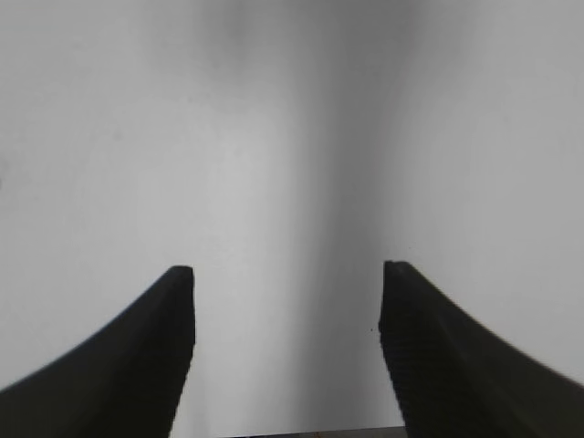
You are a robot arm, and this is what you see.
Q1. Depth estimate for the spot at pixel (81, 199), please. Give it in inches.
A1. Roughly 9.1 inches from the viewpoint.

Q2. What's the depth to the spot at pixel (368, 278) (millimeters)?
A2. The depth is 258 millimeters.

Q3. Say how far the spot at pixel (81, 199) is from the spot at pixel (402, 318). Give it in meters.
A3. It comes to 0.189 meters.

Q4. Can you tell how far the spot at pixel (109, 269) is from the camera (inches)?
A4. About 9.9 inches.

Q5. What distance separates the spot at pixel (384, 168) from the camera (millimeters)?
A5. Roughly 225 millimeters.

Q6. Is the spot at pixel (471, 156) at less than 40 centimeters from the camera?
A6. yes

